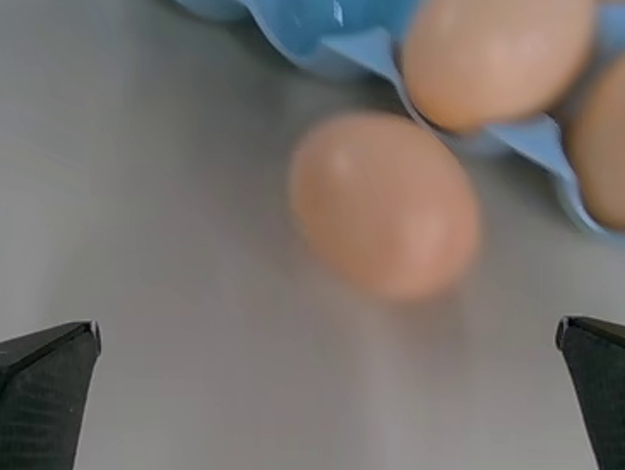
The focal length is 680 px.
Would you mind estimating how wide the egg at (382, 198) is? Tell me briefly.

Probably around 5.1 cm.

